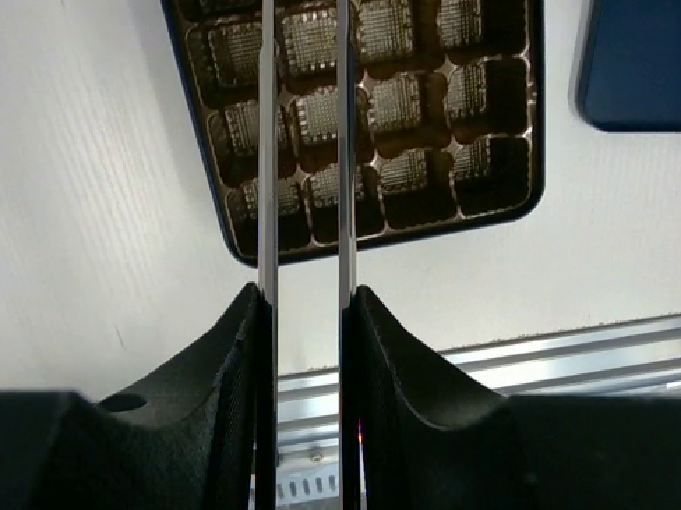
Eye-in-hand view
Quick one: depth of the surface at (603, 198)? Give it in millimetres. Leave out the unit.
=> 383
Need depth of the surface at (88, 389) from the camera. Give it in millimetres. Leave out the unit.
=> 399
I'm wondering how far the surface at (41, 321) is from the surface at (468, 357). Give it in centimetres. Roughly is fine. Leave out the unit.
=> 31
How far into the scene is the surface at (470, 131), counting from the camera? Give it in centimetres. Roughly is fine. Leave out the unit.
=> 31
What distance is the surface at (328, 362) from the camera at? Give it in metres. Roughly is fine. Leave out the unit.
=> 0.41
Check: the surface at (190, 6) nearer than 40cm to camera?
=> Yes
